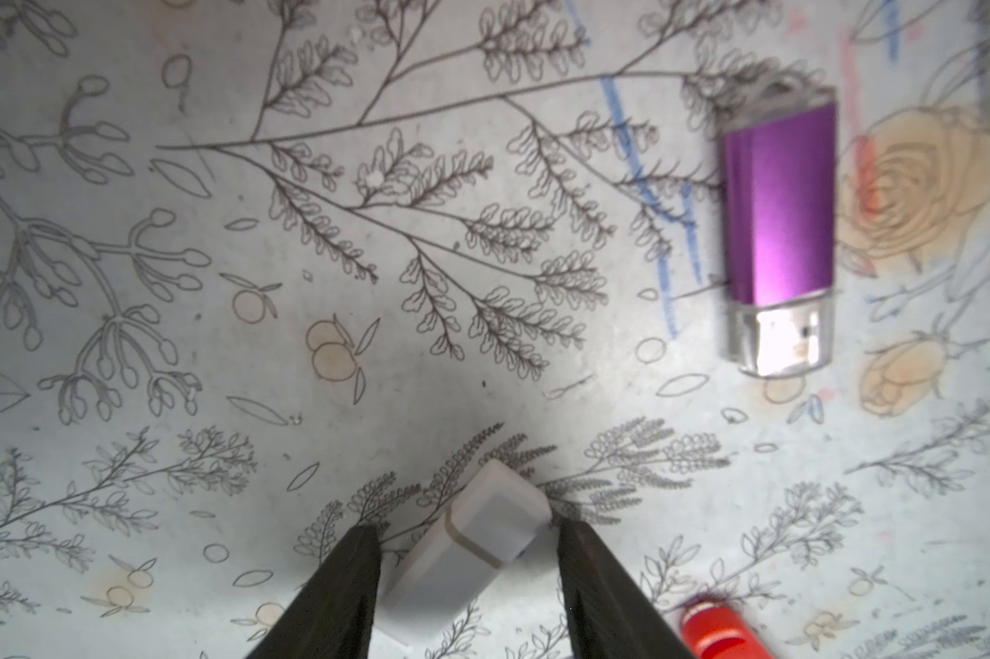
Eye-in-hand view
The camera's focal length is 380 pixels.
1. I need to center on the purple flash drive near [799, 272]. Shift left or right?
right
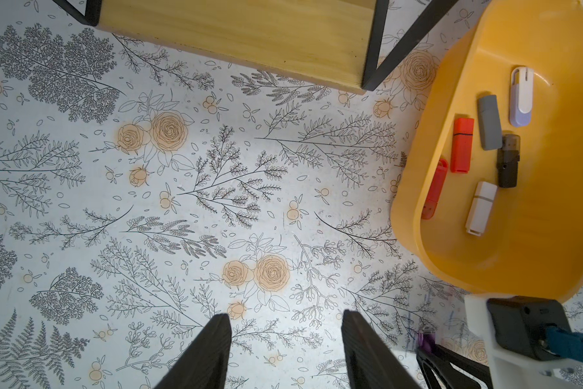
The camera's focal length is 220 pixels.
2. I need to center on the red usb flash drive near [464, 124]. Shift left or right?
right
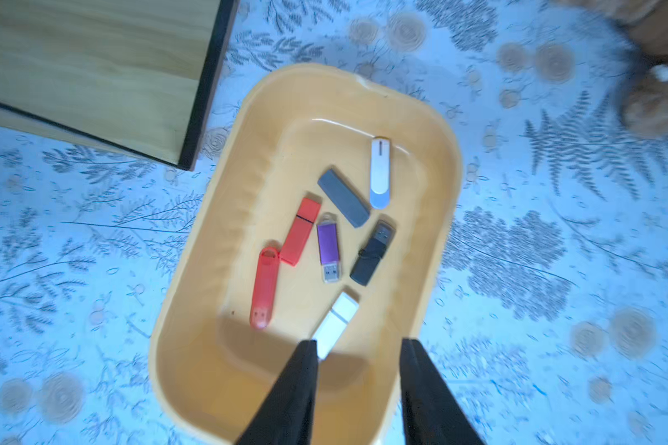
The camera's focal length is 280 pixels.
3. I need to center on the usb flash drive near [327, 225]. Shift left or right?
left
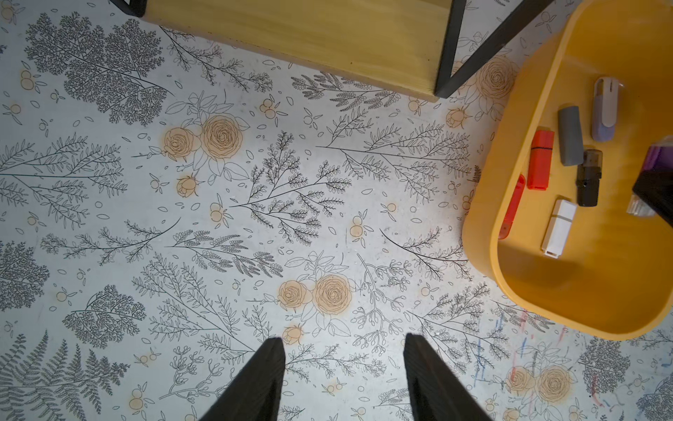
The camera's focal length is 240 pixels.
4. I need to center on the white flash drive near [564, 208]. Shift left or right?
right
